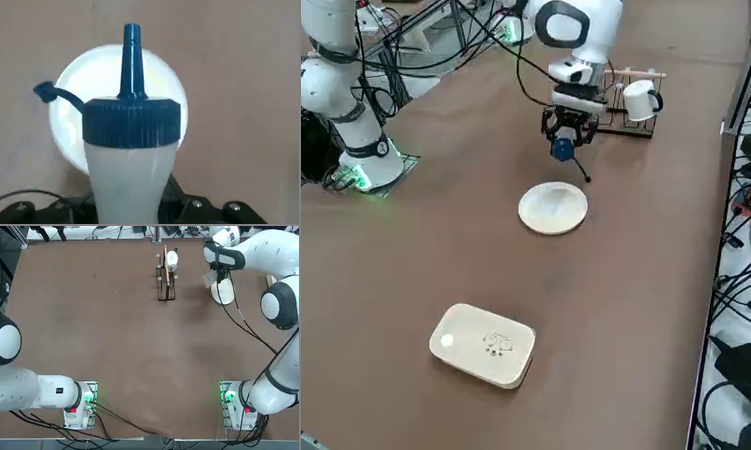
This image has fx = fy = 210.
Question: Range to point (234, 3)?
a: 16.1 inches
b: 33.1 inches
Answer: a

Question: Does point (159, 79) or point (15, 103) sit farther from the camera?
a: point (159, 79)
b: point (15, 103)
Answer: a

Question: Which is nearer to us in this shot, point (264, 61) or point (54, 91)?
a: point (54, 91)
b: point (264, 61)
Answer: a

Question: What distance separates point (220, 96) from the camera?
a: 14.2 inches
b: 7.0 inches
Answer: a

Question: Say the depth of point (53, 154).
a: 21.8 inches
b: 5.0 inches
c: 2.4 inches
d: 10.5 inches
Answer: d

Question: How far is point (15, 103) located from point (54, 91)?
a: 0.4 inches
b: 0.9 inches
c: 0.2 inches
d: 2.0 inches
Answer: d

